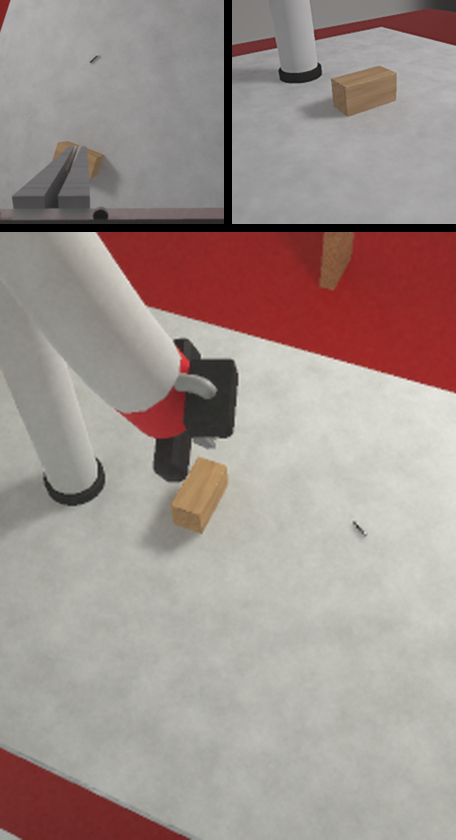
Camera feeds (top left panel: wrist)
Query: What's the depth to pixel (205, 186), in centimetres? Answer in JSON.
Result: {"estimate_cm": 36.6}
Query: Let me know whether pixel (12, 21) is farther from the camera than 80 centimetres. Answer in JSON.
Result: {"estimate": false}
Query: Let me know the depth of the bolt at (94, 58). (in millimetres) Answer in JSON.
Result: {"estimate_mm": 445}
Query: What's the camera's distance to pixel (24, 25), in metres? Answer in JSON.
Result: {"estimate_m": 0.515}
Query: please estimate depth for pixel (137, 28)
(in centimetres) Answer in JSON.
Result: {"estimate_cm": 43.0}
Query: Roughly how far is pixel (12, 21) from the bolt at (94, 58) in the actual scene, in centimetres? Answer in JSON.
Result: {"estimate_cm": 28.7}
